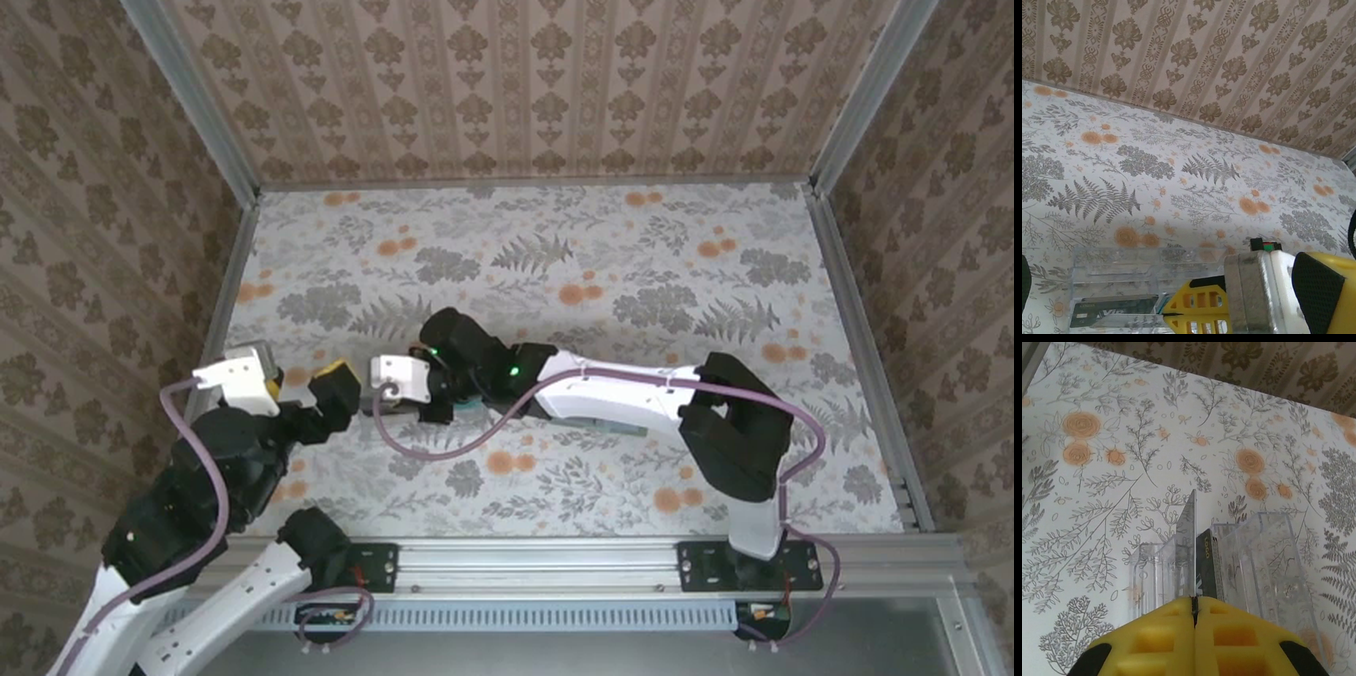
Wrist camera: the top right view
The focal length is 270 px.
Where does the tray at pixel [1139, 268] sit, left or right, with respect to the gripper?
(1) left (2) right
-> (1) left
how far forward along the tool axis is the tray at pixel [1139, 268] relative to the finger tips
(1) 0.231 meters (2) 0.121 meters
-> (1) 0.231 meters
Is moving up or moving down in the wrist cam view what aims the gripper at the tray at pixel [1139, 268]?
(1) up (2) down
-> (2) down
